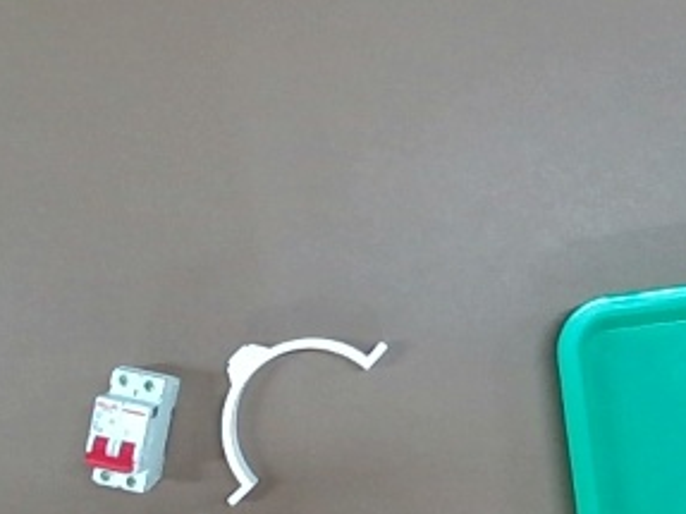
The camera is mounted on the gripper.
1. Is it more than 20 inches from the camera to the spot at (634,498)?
Yes.
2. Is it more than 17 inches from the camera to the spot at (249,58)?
Yes.
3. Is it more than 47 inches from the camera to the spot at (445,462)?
No.
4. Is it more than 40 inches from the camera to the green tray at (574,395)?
No.
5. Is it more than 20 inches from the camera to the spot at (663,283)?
Yes.
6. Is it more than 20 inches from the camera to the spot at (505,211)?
Yes.
